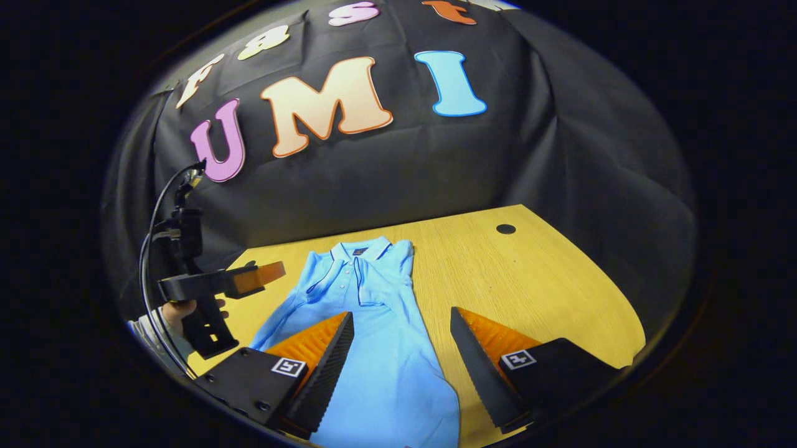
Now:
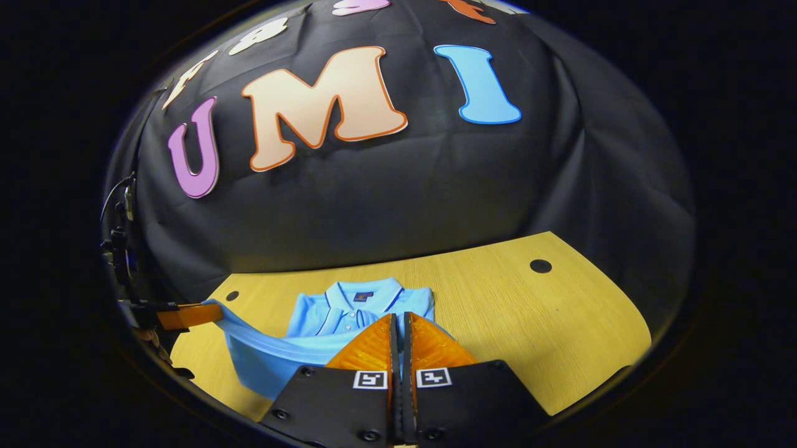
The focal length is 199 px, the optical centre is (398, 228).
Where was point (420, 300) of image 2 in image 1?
[402, 249]
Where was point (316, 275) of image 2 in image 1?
[323, 241]
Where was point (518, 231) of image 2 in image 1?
[491, 203]
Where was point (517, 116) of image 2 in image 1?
[482, 108]
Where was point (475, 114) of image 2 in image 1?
[446, 109]
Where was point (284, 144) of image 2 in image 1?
[300, 136]
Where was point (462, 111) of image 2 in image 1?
[435, 107]
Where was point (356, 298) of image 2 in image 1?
[354, 253]
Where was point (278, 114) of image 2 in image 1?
[293, 114]
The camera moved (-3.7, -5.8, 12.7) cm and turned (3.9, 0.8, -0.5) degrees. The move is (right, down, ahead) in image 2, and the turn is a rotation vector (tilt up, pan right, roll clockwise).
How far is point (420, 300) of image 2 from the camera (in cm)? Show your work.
In image 1: (402, 249)
Lens distortion: too large to triangulate
Depth ≈ 32.5 cm
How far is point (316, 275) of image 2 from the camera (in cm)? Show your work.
In image 1: (323, 241)
Lens distortion: too large to triangulate
Depth ≈ 49.2 cm
